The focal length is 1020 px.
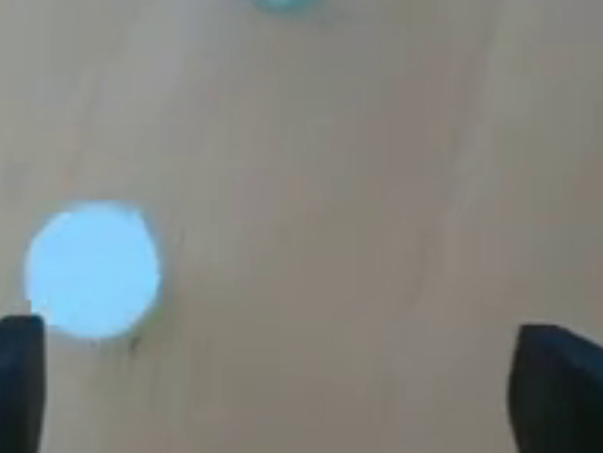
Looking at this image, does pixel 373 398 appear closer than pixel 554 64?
Yes

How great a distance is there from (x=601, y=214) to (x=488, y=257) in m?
0.032

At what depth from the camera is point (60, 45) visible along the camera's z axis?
0.264m

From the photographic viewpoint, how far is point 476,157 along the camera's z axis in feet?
0.889

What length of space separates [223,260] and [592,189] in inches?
3.86

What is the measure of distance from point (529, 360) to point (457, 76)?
0.178 metres

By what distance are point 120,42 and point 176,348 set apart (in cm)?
8.2

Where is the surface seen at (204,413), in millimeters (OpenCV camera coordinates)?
(-25, 47, 252)

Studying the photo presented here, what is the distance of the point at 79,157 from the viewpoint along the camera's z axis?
0.850 feet

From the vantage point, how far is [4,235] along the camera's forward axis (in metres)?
0.254

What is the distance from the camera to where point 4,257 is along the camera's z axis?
25.3 centimetres

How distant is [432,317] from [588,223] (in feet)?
0.158

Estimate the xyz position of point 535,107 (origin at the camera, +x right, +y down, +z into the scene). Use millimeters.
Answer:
(61, -32, 275)

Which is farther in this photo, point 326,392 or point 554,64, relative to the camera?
point 554,64

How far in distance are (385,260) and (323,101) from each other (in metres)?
0.045

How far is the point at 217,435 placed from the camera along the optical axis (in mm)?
252

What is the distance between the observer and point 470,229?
10.53 inches

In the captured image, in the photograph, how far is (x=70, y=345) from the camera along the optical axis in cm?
25.1

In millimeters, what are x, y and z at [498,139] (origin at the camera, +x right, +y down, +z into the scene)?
(51, -23, 272)

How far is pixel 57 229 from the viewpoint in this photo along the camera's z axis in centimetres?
19.4
